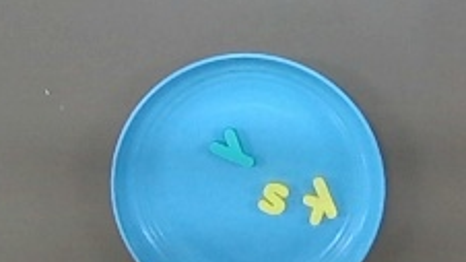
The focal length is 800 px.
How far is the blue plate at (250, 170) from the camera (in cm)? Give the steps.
Real span ≈ 19.8 cm
Edge pixels: (112, 186), (384, 186)
Span in pixels = 384 - 112 = 272 px
Distance = focal length × real span / span in pixels = 800 × 19.8 / 272 = 58.2 cm
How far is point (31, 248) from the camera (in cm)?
61.6
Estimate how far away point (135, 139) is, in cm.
58.4
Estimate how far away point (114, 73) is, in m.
0.59
